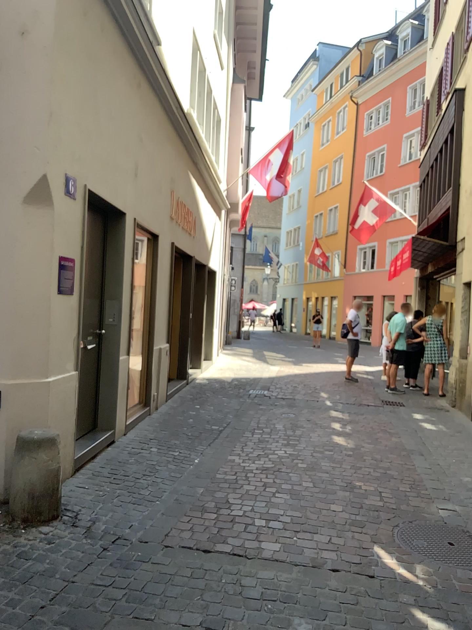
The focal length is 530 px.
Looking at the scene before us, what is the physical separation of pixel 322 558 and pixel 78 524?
153cm

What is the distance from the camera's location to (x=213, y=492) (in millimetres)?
4074

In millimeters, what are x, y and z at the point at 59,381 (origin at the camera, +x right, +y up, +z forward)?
(-1327, -508, 3930)

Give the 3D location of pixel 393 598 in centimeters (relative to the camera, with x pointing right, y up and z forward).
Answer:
(80, -147, 271)

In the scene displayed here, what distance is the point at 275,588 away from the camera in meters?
2.73

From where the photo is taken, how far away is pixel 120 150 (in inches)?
196

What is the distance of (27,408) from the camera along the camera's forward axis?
366cm

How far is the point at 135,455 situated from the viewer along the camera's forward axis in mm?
4906

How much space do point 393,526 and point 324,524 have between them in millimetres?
488

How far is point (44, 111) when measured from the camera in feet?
11.8

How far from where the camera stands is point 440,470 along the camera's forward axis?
5.00 meters

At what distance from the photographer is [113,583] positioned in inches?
106

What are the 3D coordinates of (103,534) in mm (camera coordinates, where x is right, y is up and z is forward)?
(-822, -1357, 3242)

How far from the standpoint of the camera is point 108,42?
4.61 metres

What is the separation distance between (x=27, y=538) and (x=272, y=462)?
2.42 m

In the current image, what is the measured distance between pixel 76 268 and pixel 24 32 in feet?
5.44

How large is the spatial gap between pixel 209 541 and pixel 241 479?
120 cm

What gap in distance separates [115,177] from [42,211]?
135 cm
